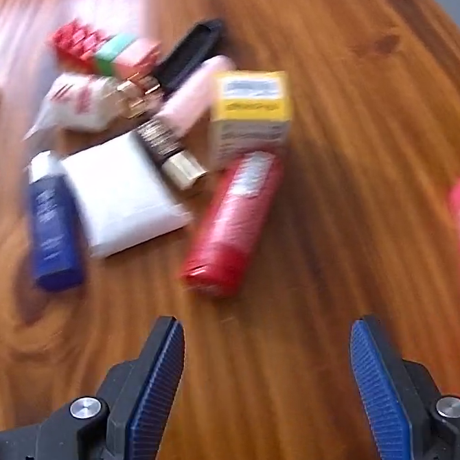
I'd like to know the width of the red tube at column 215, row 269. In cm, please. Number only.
3.2

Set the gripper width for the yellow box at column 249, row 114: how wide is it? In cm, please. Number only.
4.7

